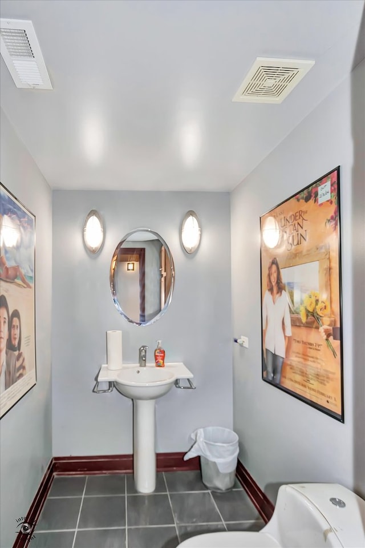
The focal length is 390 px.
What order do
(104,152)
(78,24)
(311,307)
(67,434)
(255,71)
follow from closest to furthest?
(78,24) → (255,71) → (311,307) → (104,152) → (67,434)

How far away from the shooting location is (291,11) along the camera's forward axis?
1.29 meters

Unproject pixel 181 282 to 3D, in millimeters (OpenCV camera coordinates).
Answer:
(-7, 70, 3348)

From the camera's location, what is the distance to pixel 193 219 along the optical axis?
10.9 ft

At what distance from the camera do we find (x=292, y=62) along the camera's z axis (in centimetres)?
154

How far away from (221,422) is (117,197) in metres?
2.10

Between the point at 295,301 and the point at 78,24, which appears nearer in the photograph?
the point at 78,24

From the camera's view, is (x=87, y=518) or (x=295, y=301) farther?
(x=87, y=518)

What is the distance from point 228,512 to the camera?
8.51 ft

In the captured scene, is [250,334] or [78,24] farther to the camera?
[250,334]

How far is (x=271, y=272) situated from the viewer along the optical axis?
2447 millimetres

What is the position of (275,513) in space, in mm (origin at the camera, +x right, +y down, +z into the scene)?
(387, 993, 1633)

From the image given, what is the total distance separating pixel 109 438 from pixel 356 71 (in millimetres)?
3029

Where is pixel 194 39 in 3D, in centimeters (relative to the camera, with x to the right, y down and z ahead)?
(4, -84, 141)

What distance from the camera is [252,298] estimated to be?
2838 mm

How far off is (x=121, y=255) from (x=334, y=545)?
8.22 ft

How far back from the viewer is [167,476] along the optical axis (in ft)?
10.3

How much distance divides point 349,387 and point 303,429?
0.53 metres

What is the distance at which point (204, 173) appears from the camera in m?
2.93

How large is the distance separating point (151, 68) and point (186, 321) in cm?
214

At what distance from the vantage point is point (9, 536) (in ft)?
6.41

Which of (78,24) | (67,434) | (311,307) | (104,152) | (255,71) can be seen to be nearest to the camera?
(78,24)

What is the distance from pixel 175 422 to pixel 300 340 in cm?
169
